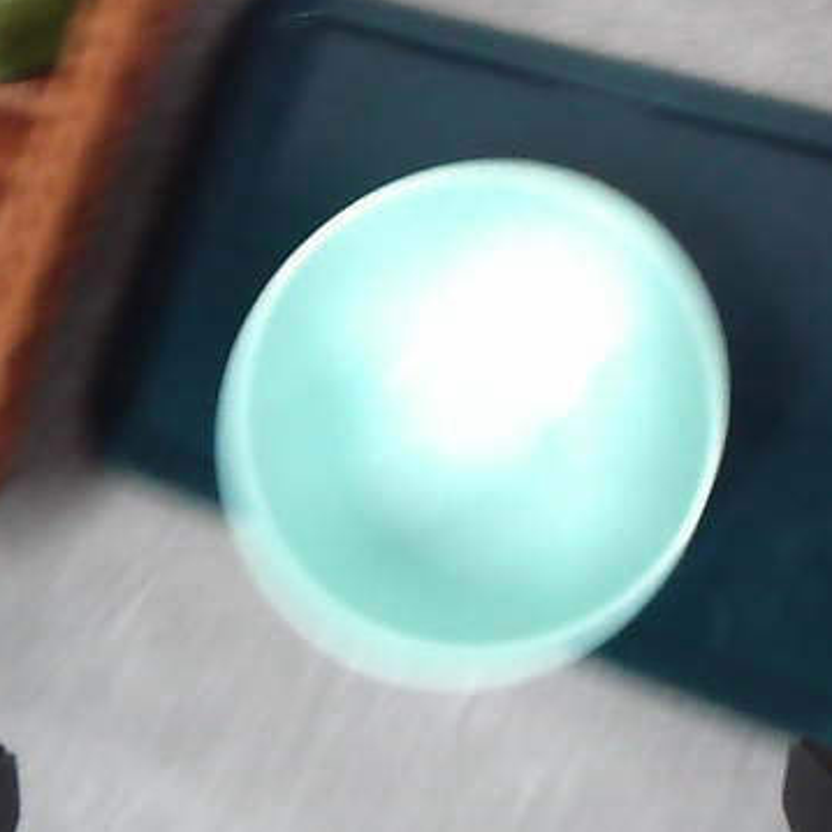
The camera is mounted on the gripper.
**How far must I translate sideways so my jaws align with the mint-green bowl at (471, 411)? Give it in cm. Just the number. Positive means right.**
2.0

**Along the viewing direction, how far away is the mint-green bowl at (471, 411)? Give it in cm. Just the number.**
30.3

